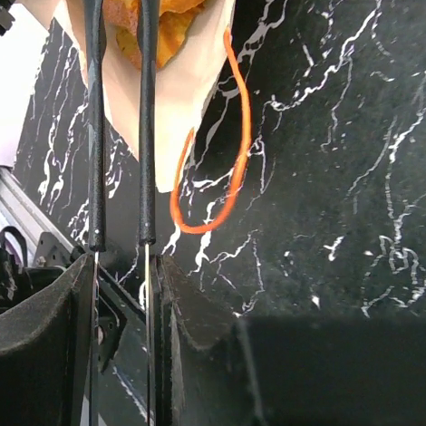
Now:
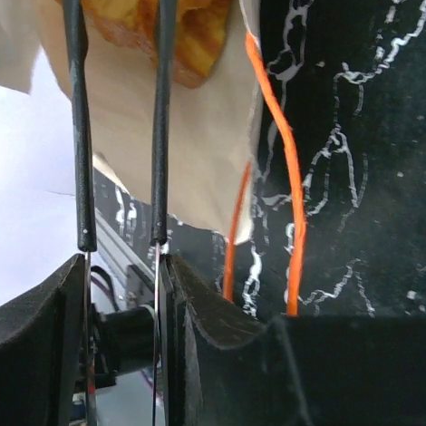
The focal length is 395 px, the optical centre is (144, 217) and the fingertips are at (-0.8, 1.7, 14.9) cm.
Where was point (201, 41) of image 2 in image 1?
[166, 38]
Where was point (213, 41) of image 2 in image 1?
[175, 41]
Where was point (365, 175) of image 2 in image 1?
[272, 172]
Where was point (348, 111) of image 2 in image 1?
[269, 127]
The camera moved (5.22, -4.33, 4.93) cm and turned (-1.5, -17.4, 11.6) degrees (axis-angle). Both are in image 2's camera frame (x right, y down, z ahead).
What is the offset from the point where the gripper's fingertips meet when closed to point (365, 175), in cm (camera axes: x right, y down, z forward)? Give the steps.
Match in image 1: (272, 172)
Lens distortion: small
Without the rotation = (272, 172) rotated by (1.5, 17.4, -11.6) degrees = (408, 111)
Disparity in y = 111 - 175 = -64 px
Pixels from centre = 111 - 217 = -106 px
Depth = (focal length * move down - pixels from centre * move ahead) / disparity = (395 * (-4.33) - (-106) * 4.93) / (-64) = (-1710.35 - (-522.58)) / (-64) = -1187.77 / (-64) = 18.6 cm
Right of the camera = (x - centre x) * depth / focal length = (365 - 144) * 18.6 / 395 = 10.4 cm
Down from the camera = (y - centre y) * depth / focal length = (175 - 217) * 18.6 / 395 = -2.0 cm
From the fingertips = (right, down, depth) - fingertips = (10.4, -2.0, 18.6) - (-0.8, 1.7, 14.9) = (11.2, -3.7, 3.7) cm
Would the fingertips close on that exact spot? no
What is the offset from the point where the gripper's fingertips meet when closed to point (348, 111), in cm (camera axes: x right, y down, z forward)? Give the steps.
Match in image 1: (269, 127)
Lens distortion: small
Without the rotation = (269, 127) rotated by (1.5, 17.4, -11.6) degrees = (394, 61)
Disparity in y = 61 - 111 = -50 px
Pixels from centre = 61 - 217 = -156 px
Depth = (focal length * move down - pixels from centre * move ahead) / disparity = (395 * (-4.33) - (-156) * 4.93) / (-50) = (-1710.35 - (-769.08)) / (-50) = -941.27 / (-50) = 18.8 cm
Right of the camera = (x - centre x) * depth / focal length = (348 - 144) * 18.8 / 395 = 9.7 cm
Down from the camera = (y - centre y) * depth / focal length = (111 - 217) * 18.8 / 395 = -5.0 cm
From the fingertips = (right, down, depth) - fingertips = (9.7, -5.0, 18.8) - (-0.8, 1.7, 14.9) = (10.5, -6.7, 3.9) cm
Would the fingertips close on that exact spot? no
